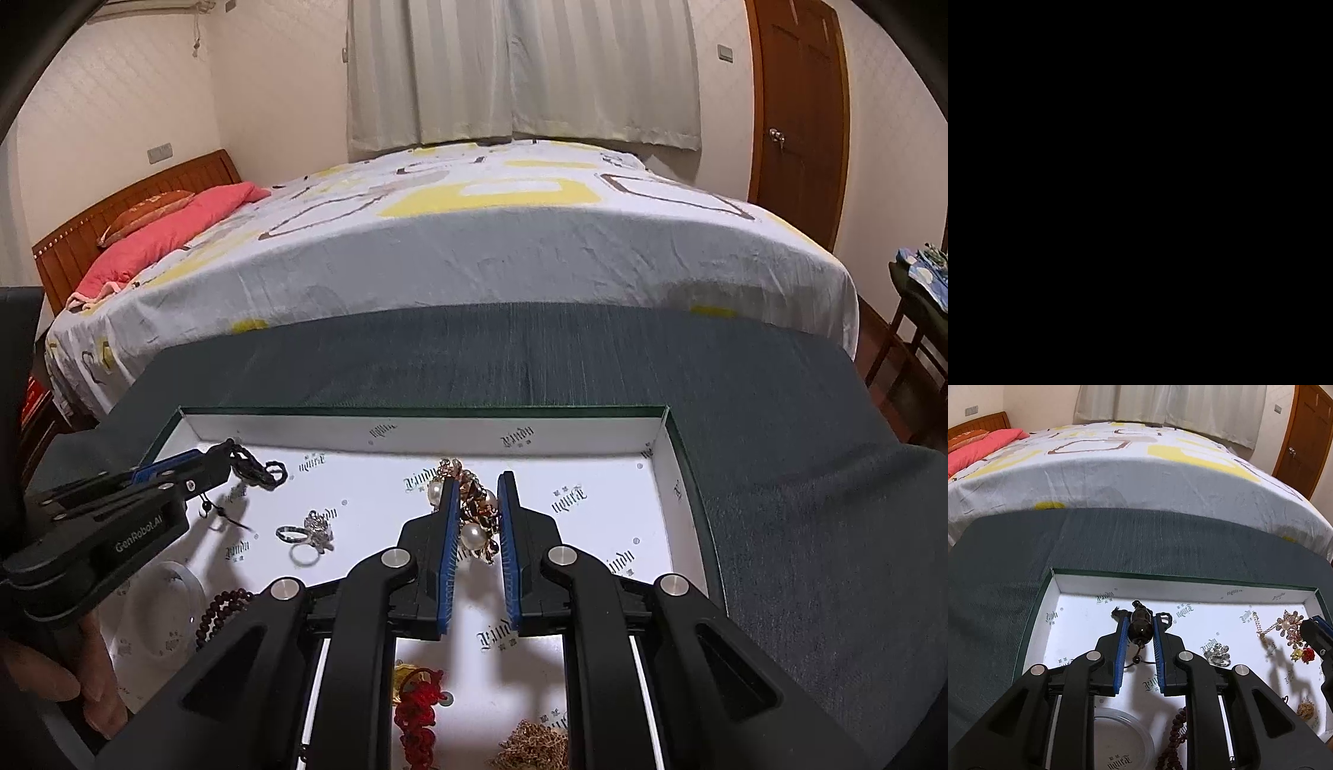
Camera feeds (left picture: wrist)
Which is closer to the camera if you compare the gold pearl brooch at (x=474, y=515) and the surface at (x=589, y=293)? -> the gold pearl brooch at (x=474, y=515)
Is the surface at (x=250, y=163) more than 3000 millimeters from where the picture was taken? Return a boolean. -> false
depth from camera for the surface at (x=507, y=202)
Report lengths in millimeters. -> 339 millimeters
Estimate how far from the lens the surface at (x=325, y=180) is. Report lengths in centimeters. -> 106.5 centimeters
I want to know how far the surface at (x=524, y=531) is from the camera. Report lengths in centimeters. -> 8.5 centimeters
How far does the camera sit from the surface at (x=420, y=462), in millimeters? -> 197 millimeters
